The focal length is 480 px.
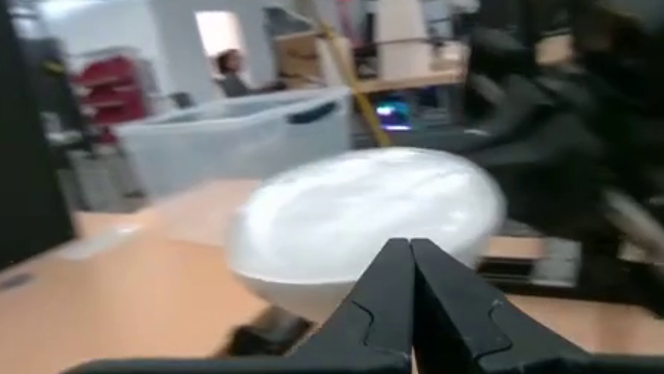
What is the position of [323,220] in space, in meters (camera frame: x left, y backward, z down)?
(0.002, -0.149, 0.010)

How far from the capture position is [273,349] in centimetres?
60.2

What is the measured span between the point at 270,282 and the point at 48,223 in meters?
1.215

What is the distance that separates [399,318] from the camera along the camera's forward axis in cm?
6.8

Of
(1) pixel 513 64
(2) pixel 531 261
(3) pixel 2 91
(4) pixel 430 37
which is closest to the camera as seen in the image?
(1) pixel 513 64

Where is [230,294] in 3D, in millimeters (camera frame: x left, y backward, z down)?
(158, -774, 169)

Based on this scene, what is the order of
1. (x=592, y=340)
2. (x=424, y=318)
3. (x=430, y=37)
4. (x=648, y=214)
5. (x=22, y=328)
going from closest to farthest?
(x=424, y=318)
(x=648, y=214)
(x=592, y=340)
(x=22, y=328)
(x=430, y=37)

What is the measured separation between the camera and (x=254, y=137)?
2.636 ft

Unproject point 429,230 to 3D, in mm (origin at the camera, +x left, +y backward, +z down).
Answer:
(-28, -137, 13)

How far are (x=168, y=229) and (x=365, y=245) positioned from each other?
40.08 inches

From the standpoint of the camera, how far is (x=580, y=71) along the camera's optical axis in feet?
0.787

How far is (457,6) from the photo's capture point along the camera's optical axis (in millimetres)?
5553

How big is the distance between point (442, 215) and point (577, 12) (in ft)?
0.490

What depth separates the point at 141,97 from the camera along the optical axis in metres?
5.640

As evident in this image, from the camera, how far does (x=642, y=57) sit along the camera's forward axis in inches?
7.93

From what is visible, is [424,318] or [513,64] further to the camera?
[513,64]

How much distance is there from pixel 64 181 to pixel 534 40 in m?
1.134

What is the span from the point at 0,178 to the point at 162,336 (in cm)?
64.4

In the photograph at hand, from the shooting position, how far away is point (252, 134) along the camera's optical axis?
0.800m

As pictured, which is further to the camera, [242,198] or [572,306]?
[242,198]

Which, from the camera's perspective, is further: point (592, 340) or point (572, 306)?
point (572, 306)

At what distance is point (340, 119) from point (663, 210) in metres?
0.760

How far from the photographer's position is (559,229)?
0.777 feet
